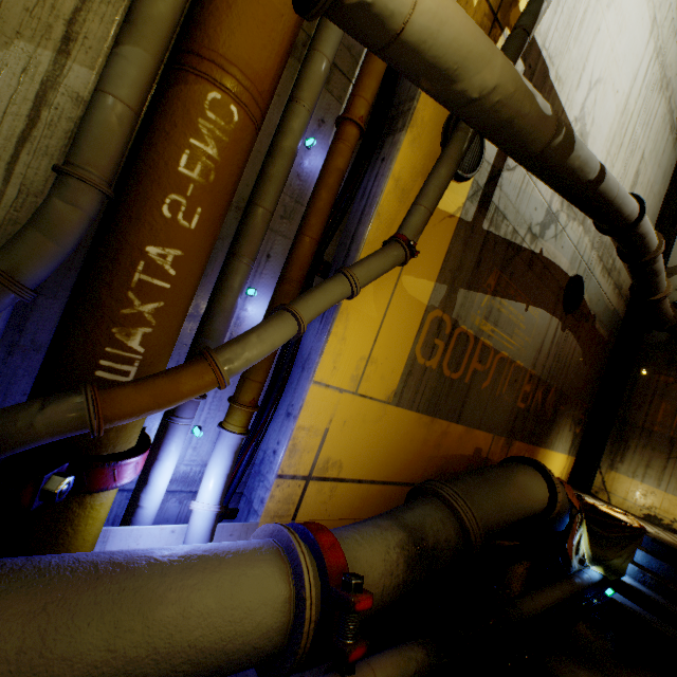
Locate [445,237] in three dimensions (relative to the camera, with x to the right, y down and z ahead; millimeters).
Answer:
(1408, -1324, 4438)

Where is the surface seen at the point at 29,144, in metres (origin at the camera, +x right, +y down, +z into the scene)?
(-1.86, -1.17, 2.04)

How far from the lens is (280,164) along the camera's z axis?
3.00m

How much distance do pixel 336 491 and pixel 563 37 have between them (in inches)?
291

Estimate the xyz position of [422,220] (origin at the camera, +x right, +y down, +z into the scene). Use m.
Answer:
(0.88, -1.23, 3.54)

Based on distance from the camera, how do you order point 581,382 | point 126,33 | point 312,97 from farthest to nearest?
point 581,382, point 312,97, point 126,33

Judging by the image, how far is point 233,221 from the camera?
3254 mm

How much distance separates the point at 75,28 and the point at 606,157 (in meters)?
8.75

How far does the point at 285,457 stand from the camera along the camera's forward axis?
3.58 m

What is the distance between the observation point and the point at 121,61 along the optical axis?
6.64 ft

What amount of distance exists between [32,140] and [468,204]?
445cm

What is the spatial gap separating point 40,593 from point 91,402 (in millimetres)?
907

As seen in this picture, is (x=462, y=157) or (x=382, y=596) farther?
(x=462, y=157)

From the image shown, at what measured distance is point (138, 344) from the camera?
235 centimetres

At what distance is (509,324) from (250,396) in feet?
15.3

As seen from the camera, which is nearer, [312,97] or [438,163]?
[312,97]

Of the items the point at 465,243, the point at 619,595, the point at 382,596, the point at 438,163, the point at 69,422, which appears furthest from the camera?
the point at 619,595

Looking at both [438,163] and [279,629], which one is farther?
[438,163]

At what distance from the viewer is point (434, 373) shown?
4844mm

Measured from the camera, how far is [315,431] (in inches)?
148

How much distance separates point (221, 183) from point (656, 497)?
11354 mm

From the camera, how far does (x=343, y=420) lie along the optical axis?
3.97 m

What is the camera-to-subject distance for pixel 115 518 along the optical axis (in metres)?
3.13
